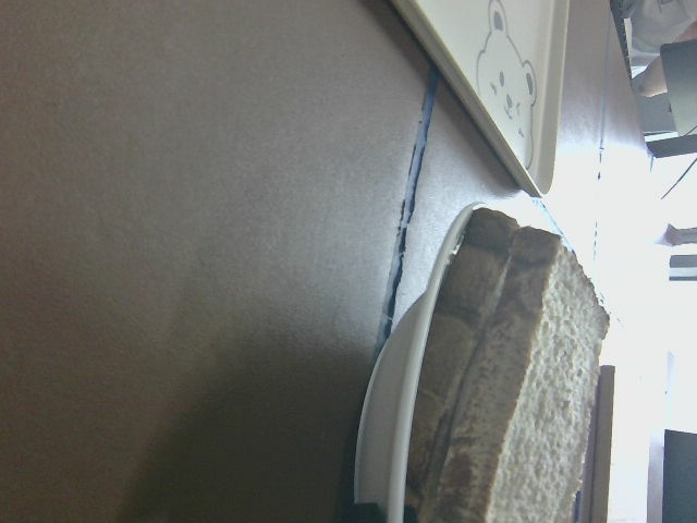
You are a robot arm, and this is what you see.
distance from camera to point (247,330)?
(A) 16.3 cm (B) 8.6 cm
(A)
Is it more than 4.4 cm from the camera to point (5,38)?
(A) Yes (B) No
(A)
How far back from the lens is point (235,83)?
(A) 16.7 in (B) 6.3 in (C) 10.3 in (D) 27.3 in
(B)
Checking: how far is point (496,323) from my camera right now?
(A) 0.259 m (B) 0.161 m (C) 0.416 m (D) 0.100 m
(B)
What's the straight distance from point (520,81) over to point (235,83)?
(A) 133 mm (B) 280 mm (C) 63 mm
(B)
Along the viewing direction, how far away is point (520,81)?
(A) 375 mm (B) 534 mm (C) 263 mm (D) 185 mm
(A)
